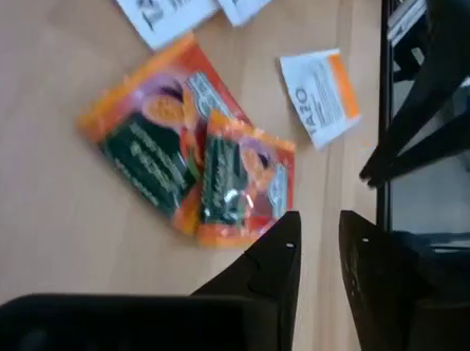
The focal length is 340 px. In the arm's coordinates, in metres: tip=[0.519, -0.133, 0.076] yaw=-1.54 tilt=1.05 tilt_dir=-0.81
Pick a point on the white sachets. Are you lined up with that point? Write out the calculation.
White sachets: pixel (319, 96)
Spot straight below the gripper: (181, 232)
Error right in the image ≈ 0.107 m
Error up in the image ≈ 0.105 m
Image right, in the arm's axes = (cos(yaw), sin(yaw)) = (cos(-1.54), sin(-1.54)) = (0.031, -1.000)
Image up, in the arm's axes = (-sin(yaw), cos(yaw)) = (1.000, 0.031)
Move = error right × image right + error up × image up = 0.107 × (0.031, -1.000) + 0.105 × (1.000, 0.031) = (0.108, -0.104) m
Target = tip + move = (0.519, -0.133) + (0.108, -0.104) = (0.627, -0.237) m
Length of the move = √(0.108² + (-0.104)²) = 0.150 m
Lined up (within 0.02 m)? 0.150 ≥ 0.02, so no
